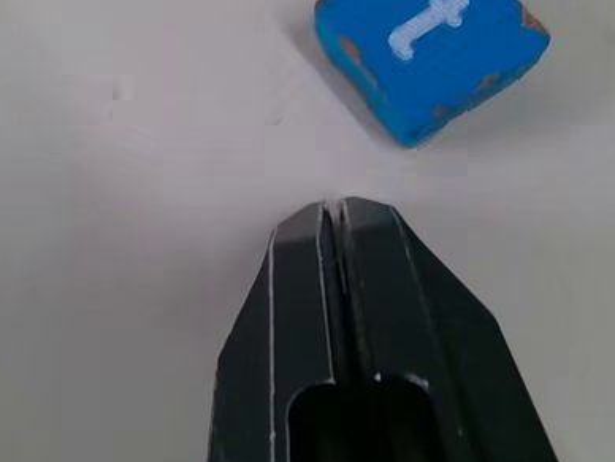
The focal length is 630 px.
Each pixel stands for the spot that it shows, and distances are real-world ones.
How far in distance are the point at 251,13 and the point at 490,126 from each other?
4.8cm

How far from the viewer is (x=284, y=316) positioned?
0.071m

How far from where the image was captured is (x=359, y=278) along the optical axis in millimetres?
74

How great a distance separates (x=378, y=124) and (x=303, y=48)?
0.89 inches

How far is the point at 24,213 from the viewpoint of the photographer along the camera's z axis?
0.109 metres

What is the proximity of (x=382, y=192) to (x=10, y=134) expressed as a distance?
0.229 feet

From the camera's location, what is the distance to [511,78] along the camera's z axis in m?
0.112

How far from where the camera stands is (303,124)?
0.112 meters

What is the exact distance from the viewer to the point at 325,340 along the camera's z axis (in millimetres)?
67

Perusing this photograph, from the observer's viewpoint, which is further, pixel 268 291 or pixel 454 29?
pixel 454 29

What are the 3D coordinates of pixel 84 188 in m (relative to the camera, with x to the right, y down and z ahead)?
(-0.040, -0.008, 0.111)

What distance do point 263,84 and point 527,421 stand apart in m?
0.074

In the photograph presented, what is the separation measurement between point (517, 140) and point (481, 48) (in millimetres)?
17

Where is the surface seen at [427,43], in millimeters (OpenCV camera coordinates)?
(22, -35, 117)

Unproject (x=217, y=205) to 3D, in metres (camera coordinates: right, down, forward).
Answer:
(-0.016, -0.004, 0.109)

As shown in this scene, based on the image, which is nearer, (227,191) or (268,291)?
(268,291)

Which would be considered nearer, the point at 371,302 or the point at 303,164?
the point at 371,302

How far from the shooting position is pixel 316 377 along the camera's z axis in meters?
0.064

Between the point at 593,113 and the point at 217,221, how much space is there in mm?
66

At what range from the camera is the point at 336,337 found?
69mm

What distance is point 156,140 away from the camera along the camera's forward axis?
0.369 feet
